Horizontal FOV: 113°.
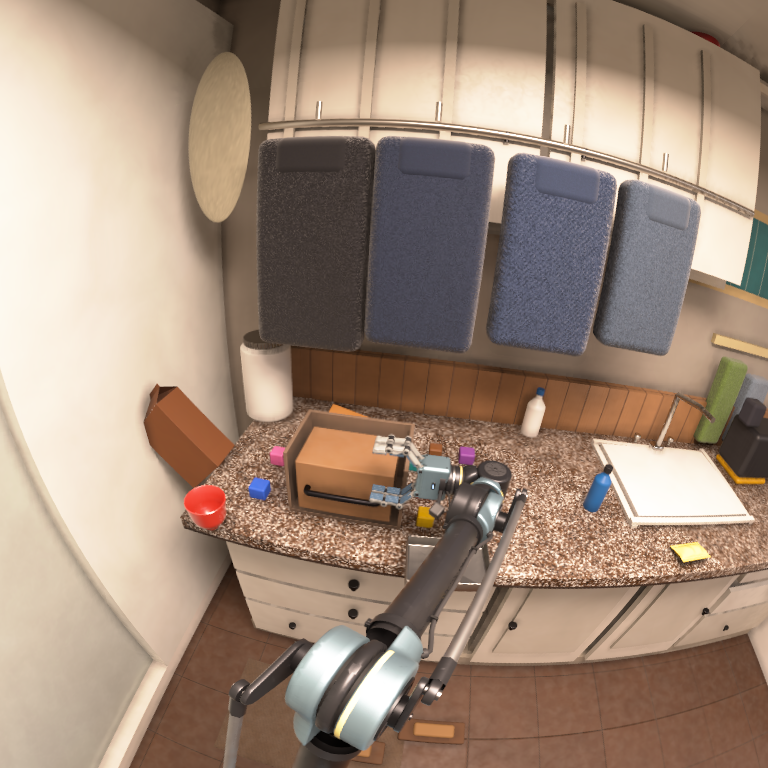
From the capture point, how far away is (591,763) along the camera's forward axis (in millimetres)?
858

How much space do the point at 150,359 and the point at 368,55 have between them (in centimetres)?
112.8

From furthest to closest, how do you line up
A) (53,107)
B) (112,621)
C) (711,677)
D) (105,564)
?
(711,677)
(112,621)
(105,564)
(53,107)

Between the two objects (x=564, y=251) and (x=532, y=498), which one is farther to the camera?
(x=532, y=498)

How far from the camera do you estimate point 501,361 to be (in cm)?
145.2

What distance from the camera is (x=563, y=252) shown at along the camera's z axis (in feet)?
2.741

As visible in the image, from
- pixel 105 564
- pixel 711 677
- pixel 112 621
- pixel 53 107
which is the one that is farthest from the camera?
pixel 711 677

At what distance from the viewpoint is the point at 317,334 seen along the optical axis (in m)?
1.023

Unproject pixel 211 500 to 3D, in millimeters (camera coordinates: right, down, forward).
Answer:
(-455, 307, 927)

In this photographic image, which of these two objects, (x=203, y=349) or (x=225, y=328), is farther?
(x=225, y=328)

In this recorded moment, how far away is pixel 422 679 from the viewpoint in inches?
10.51

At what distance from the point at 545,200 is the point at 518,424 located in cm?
90.5

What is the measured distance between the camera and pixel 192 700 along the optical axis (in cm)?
107.6

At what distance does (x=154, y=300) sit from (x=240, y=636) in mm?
1439

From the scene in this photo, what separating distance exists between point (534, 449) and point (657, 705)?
1455mm

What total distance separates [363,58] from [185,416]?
3.936 ft

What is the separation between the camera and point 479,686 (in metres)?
1.267

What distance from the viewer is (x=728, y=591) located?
3.317 feet

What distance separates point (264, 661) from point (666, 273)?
1991 millimetres

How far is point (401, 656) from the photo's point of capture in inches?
12.79

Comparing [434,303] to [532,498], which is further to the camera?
[532,498]

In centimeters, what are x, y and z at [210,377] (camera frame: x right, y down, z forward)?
(-70.8, -2.7, 148.1)

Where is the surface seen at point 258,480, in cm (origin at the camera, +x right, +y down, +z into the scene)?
(-35.0, 26.9, 102.5)
